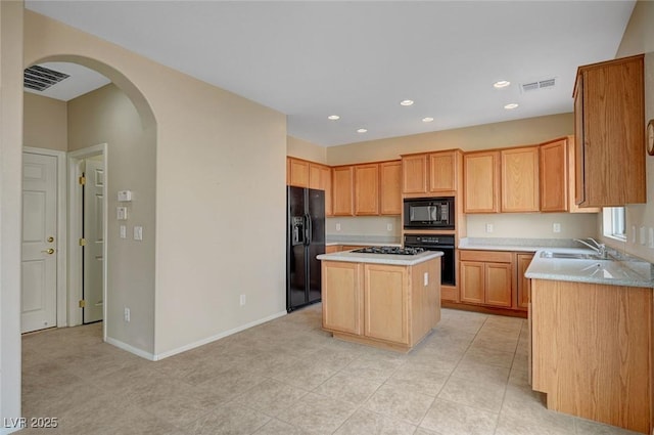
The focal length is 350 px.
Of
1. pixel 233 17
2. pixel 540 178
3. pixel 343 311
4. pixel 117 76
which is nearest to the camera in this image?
pixel 233 17

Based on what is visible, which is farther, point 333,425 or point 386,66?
point 386,66

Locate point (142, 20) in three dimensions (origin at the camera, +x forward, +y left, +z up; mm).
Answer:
(2527, 1350, 1436)

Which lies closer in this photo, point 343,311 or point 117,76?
point 117,76

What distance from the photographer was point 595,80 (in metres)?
2.32

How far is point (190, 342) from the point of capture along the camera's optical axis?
342cm

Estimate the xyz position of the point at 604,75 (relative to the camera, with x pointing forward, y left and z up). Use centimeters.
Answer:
(231, -185, 95)

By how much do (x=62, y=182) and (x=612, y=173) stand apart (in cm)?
541

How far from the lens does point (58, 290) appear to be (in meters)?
4.14

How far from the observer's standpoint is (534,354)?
2.31 metres

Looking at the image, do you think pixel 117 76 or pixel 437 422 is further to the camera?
pixel 117 76

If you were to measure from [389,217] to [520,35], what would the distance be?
377 centimetres

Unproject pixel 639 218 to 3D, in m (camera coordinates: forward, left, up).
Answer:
(2.40, -2.17, -0.01)

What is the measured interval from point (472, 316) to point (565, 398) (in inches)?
94.0

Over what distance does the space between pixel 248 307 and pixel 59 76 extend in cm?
311

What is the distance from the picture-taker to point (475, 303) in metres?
4.77

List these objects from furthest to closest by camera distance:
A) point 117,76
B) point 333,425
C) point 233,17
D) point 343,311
point 343,311 → point 117,76 → point 233,17 → point 333,425

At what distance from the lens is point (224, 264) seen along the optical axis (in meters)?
3.80

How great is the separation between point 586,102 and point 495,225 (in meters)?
3.14

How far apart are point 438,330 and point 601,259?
5.68ft

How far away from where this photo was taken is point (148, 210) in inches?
126

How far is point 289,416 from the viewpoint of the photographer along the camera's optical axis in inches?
86.9

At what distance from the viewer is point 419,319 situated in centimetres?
336
